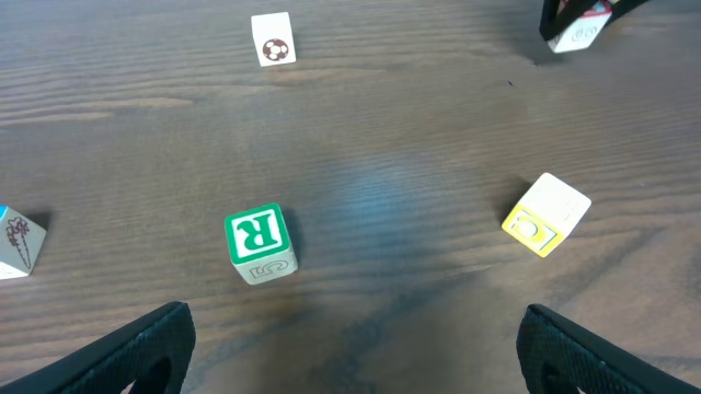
Operator: What's the depth of pixel (222, 325) in this frame?
(A) 18.8 centimeters
(B) 70.8 centimeters
(C) 36.5 centimeters
Robot: A
Operator: What's the depth of pixel (435, 314) in this frame?
(A) 9.1 centimeters
(B) 4.4 centimeters
(C) 19.1 centimeters
(D) 2.1 centimeters
Robot: C
Operator: What's the depth of pixel (681, 292) in this frame?
(A) 7.9 centimeters
(B) 19.6 centimeters
(C) 12.5 centimeters
Robot: B
Operator: What's the depth of pixel (161, 256) in this frame?
(A) 21.0 centimeters
(B) 32.2 centimeters
Robot: A
Operator: What's the depth of pixel (319, 162) in this frame?
(A) 11.5 centimeters
(B) 5.4 centimeters
(C) 24.7 centimeters
(D) 53.1 centimeters
Robot: C
